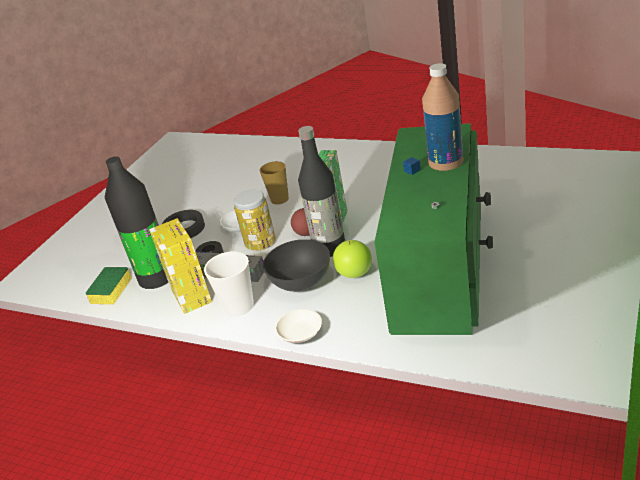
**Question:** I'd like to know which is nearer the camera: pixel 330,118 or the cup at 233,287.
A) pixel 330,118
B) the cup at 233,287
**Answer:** B

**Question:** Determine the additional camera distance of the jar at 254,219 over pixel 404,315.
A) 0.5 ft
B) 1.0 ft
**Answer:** B

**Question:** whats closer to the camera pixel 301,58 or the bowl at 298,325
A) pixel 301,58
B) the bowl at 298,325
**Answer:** B

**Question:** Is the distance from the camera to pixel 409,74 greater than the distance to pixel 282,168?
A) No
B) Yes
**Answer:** B

